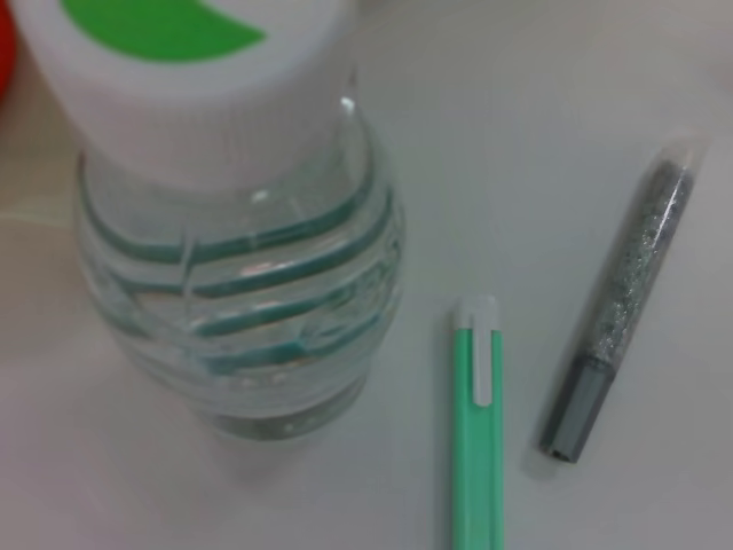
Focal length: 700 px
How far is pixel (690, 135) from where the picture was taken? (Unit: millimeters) 270 millimeters
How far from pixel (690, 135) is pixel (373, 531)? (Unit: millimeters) 188 millimeters
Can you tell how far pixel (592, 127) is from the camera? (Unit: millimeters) 268 millimeters
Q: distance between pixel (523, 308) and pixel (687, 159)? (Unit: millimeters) 90 millimeters
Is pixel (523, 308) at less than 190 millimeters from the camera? No
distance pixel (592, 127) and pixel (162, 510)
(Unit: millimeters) 204 millimeters
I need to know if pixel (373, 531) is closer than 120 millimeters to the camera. No
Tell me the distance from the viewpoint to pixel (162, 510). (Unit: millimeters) 217 millimeters
